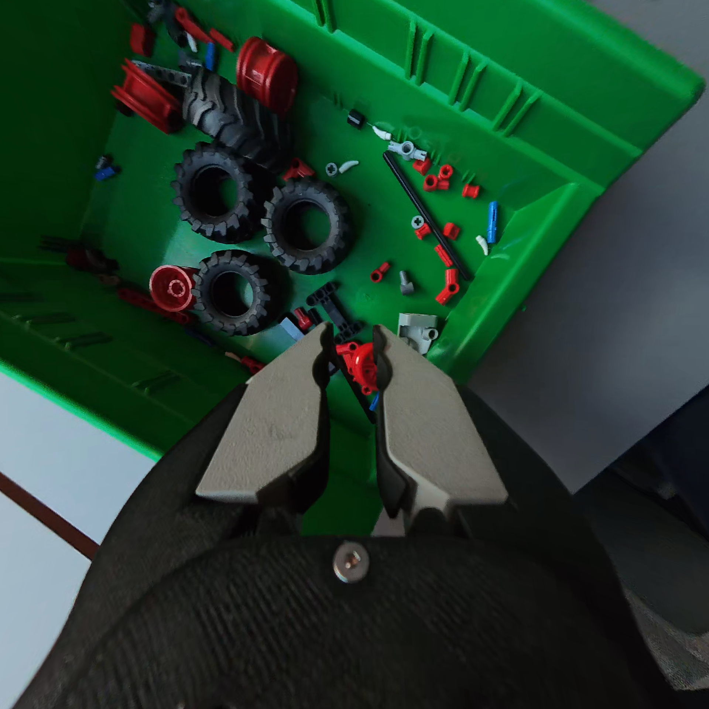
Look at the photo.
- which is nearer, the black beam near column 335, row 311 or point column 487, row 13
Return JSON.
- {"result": "point column 487, row 13"}
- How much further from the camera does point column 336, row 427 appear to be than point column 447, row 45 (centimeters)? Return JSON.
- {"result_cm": 10.5}
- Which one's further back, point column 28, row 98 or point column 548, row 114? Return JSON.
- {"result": "point column 28, row 98"}
